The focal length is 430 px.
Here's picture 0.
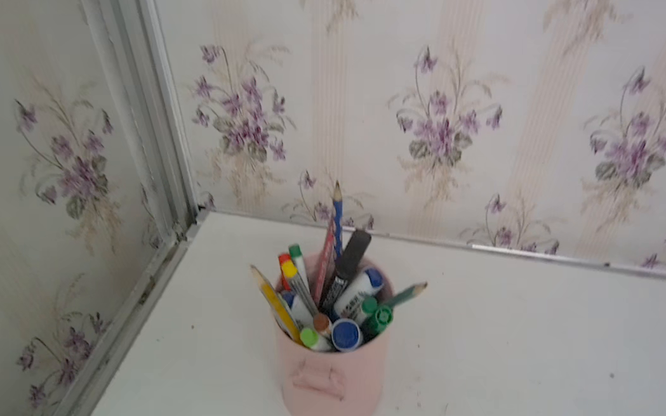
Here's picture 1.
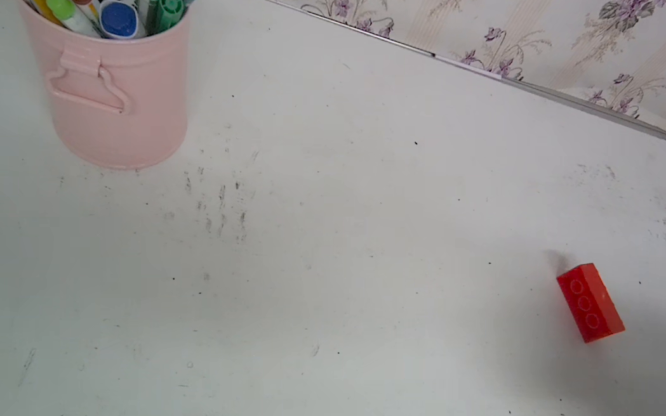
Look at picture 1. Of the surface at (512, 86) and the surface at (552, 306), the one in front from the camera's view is the surface at (552, 306).
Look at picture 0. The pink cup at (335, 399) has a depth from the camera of 316 mm.
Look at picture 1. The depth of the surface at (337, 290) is 338 mm.
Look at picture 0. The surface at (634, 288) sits 477 mm from the camera.
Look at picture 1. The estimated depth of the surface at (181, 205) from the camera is 333 mm.
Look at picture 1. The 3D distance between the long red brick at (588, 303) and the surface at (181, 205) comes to 372 mm.
